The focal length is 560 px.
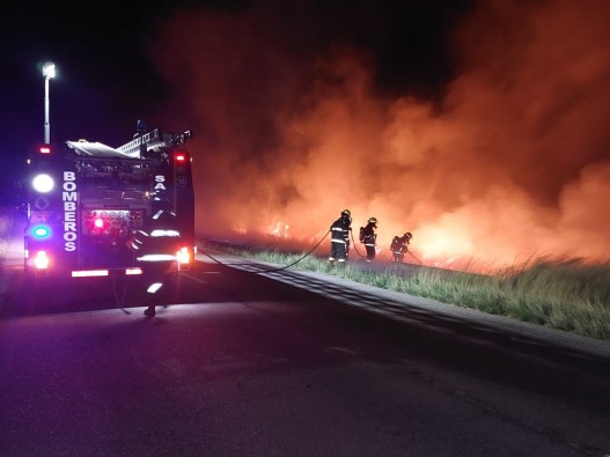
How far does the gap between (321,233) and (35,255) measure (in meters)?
25.5

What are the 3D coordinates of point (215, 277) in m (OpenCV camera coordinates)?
(-2.02, 1.11, 12.78)

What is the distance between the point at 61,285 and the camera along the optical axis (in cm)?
1161

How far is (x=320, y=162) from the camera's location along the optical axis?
3551 cm

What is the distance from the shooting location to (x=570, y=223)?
2236 centimetres

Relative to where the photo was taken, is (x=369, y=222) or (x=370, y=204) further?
(x=370, y=204)

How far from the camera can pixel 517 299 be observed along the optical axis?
28.7 feet

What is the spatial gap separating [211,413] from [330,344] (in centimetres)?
235

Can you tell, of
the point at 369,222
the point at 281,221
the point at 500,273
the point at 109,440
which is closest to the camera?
the point at 109,440

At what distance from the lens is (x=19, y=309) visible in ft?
27.8

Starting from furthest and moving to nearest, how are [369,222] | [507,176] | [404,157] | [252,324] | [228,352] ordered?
[404,157] > [507,176] > [369,222] > [252,324] > [228,352]

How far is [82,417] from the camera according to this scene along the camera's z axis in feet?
13.3

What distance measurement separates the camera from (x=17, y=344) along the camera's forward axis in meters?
6.28

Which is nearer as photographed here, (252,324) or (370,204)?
(252,324)

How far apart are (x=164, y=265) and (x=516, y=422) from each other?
5.73 meters

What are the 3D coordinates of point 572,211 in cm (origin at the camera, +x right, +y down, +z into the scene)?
(1102, -72, 2252)

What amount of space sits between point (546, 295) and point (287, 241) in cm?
2318

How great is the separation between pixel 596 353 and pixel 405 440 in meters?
3.54

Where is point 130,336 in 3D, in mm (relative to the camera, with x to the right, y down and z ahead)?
(-2043, 1261, 6621)

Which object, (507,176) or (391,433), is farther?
(507,176)

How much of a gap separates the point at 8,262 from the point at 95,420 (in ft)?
42.8

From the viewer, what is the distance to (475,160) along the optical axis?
27.8 m

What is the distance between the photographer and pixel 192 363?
17.7 feet
